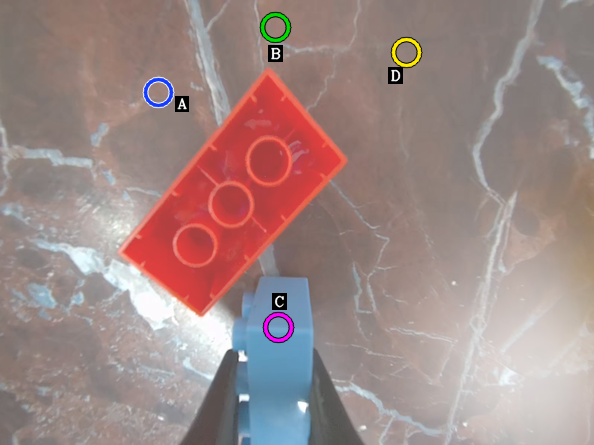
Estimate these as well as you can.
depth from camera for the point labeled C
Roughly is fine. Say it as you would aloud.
Seven centimetres
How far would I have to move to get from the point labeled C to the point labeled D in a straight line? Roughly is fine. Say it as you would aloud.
Ten centimetres
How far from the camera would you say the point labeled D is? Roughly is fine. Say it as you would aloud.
Nine centimetres
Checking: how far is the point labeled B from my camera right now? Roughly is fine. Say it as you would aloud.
Eight centimetres
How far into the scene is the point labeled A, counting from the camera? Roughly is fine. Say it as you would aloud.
Eight centimetres
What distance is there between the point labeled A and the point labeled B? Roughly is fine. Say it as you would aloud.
Four centimetres
